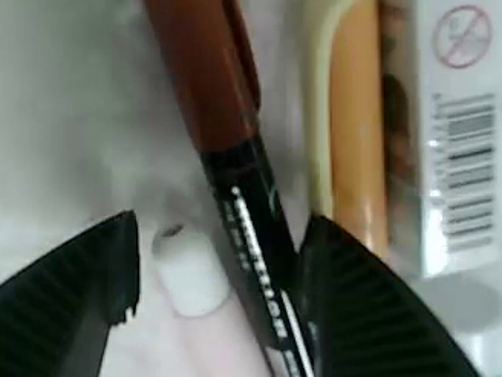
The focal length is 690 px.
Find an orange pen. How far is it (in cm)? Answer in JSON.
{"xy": [346, 92], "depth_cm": 12.6}
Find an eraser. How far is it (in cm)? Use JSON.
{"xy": [444, 92], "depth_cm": 12.1}
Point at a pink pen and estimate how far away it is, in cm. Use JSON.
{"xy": [207, 347], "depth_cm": 14.1}
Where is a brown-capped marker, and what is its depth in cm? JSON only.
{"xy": [201, 46], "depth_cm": 11.9}
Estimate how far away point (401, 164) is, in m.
0.130
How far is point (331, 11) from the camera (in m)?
0.120
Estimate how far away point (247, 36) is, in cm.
12.6
